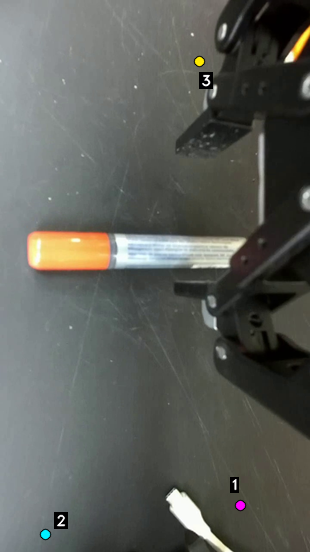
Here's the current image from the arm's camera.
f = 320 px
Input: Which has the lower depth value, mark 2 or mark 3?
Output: mark 2
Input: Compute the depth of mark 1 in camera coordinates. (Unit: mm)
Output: 202
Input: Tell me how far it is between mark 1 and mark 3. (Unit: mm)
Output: 278
